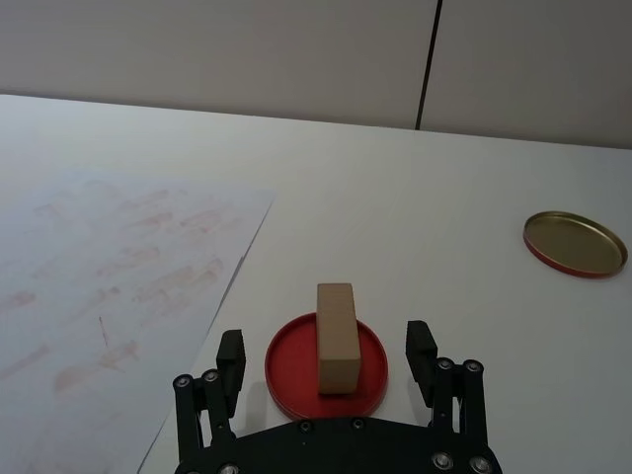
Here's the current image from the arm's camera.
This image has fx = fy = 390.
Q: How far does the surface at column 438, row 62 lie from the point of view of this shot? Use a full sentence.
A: The distance between the lens and the surface at column 438, row 62 is 36.3 centimetres.
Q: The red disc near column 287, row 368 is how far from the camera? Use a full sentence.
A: The image puts the red disc near column 287, row 368 at a depth of 20.2 centimetres.
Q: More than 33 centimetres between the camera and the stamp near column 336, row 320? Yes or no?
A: No
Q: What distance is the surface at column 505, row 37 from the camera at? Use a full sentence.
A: The surface at column 505, row 37 lies at roughly 33.9 centimetres from the camera.
